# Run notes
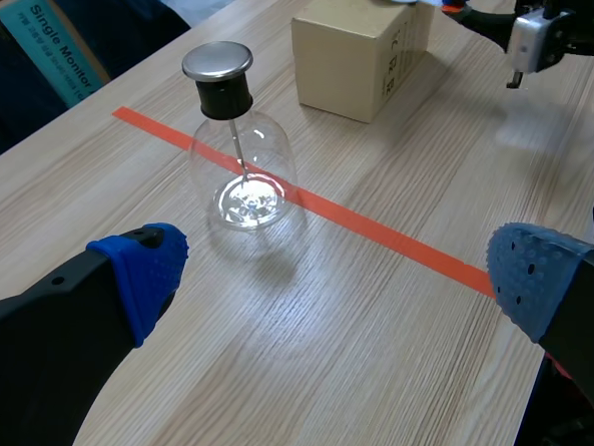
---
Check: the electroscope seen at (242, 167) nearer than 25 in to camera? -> yes
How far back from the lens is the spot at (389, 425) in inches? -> 10.4
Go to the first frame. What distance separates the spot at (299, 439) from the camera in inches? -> 10.4
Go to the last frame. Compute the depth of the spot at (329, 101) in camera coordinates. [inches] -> 17.9
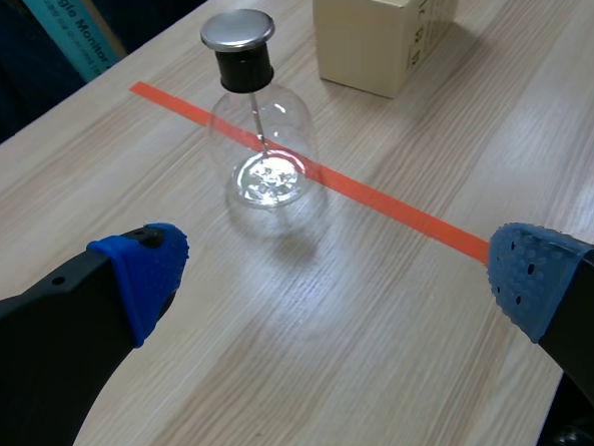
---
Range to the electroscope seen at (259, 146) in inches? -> 12.4
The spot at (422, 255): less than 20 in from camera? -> yes
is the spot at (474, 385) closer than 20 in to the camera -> yes
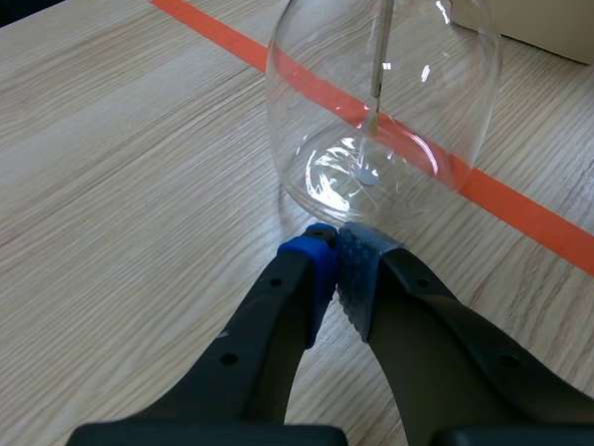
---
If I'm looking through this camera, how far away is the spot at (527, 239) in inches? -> 6.8
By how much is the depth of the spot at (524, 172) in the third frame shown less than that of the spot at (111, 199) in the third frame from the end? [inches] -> 8.7
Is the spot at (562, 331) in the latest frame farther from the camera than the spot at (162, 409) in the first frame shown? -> no
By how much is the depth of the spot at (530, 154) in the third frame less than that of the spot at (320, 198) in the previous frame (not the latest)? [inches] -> 6.4
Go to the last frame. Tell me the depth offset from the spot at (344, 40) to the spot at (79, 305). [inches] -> -3.5
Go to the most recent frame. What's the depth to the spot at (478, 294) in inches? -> 6.4
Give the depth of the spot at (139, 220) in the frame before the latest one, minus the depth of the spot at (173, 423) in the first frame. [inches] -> 3.9
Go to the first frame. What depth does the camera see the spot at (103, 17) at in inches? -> 22.6
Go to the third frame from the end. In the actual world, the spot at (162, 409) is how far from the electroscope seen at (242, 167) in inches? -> 7.6
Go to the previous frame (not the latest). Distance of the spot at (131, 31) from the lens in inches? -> 22.9
